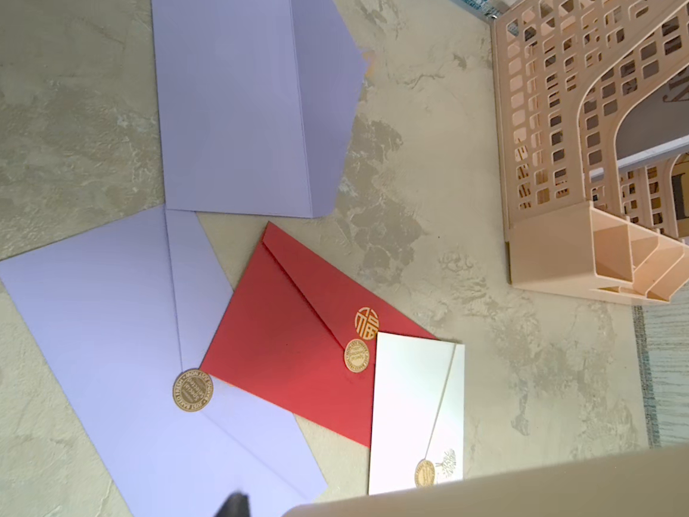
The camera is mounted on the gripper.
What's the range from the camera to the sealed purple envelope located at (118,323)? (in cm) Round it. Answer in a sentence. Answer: The camera is separated from the sealed purple envelope located at (118,323) by 23 cm.
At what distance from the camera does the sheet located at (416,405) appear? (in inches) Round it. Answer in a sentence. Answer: Looking through the camera, the sheet located at (416,405) is about 14 in away.
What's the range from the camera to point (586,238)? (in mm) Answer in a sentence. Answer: In this image, the depth of point (586,238) is roughly 386 mm.
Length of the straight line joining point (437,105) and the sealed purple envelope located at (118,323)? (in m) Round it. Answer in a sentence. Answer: Measured point to point, point (437,105) and the sealed purple envelope located at (118,323) are 0.36 m apart.
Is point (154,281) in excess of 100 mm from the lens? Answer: yes
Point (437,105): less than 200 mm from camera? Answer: no
